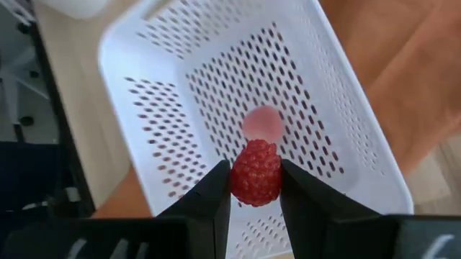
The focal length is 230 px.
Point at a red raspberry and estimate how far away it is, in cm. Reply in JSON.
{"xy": [256, 168], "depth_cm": 9.4}
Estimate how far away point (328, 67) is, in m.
0.20
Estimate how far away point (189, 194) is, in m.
0.07
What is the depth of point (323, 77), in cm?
19.9
